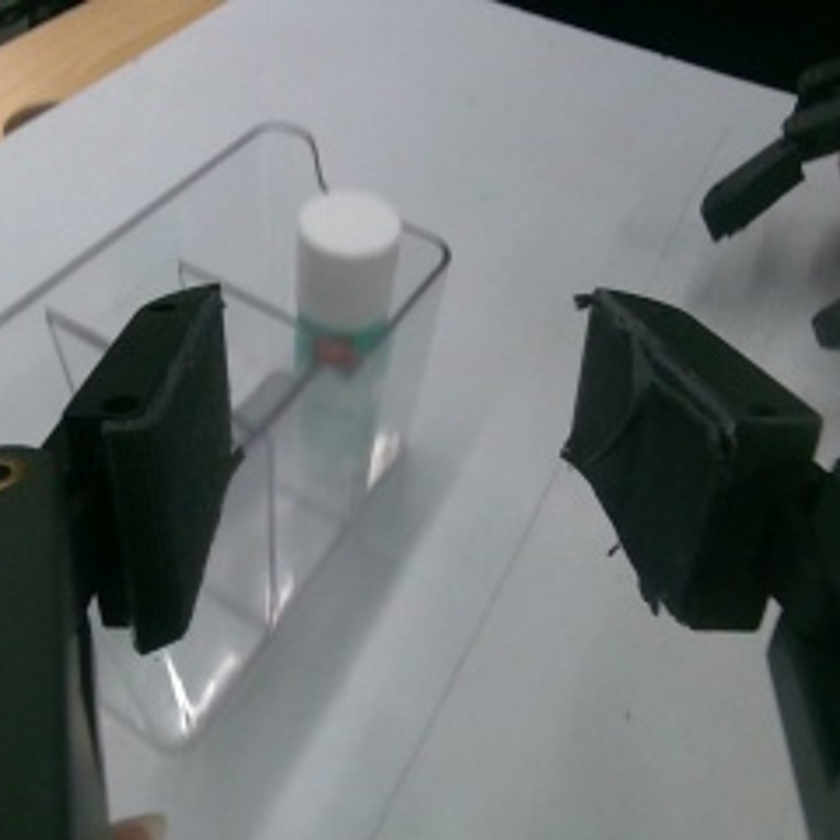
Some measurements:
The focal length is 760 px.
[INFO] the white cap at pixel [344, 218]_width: 0.024 meters
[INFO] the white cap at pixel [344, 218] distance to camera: 0.189 meters
